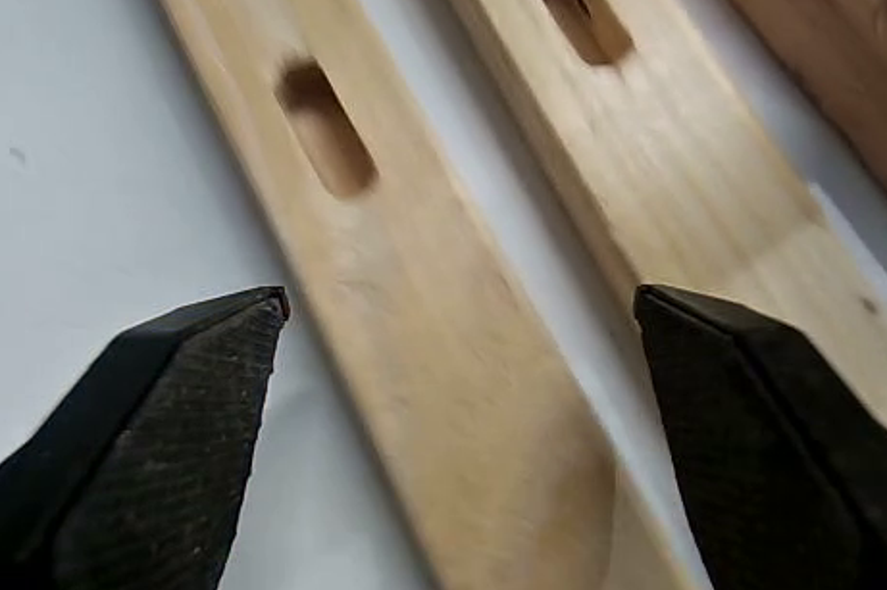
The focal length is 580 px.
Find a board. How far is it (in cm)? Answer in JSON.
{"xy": [560, 579], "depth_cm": 9.1}
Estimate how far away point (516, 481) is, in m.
0.095
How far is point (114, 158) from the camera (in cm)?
12.8
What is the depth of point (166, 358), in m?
0.066
